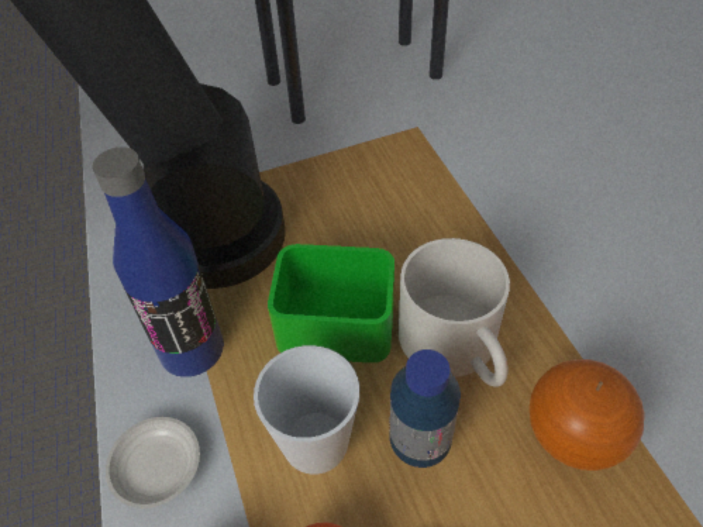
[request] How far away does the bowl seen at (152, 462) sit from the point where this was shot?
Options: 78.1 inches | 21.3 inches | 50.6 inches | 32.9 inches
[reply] 21.3 inches
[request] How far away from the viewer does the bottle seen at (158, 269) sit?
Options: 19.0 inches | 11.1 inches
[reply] 19.0 inches
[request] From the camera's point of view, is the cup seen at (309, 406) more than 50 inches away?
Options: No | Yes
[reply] No
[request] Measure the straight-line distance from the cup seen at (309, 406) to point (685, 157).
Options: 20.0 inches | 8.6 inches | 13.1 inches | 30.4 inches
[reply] 20.0 inches
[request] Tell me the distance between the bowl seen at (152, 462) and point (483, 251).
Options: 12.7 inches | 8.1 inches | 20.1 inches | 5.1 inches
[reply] 12.7 inches
